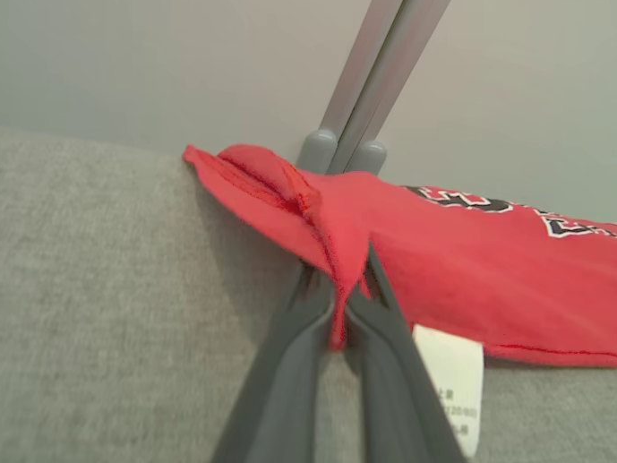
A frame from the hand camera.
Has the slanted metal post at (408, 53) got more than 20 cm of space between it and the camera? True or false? True.
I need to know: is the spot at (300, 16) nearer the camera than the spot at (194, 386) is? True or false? False.
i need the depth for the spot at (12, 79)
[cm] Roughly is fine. It's roughly 41 cm from the lens.
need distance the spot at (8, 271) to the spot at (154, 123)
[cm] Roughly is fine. They're about 36 cm apart.
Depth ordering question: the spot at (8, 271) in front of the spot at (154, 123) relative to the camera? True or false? True.
